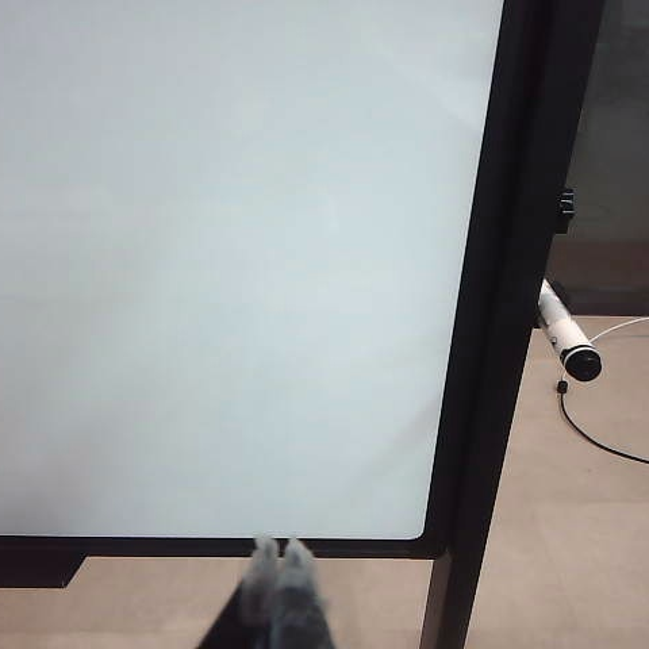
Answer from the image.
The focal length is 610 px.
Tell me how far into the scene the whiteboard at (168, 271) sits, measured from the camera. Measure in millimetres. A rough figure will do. 313 mm or so.
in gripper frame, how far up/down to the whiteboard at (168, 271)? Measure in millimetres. The gripper should go 59 mm down.
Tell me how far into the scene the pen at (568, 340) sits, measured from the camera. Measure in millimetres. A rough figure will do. 282 mm or so.
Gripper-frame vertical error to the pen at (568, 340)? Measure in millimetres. Shift 73 mm down.
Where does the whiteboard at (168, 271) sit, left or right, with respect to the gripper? Left, that's it.
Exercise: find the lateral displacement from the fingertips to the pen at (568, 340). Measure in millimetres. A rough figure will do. Around 112 mm to the right.
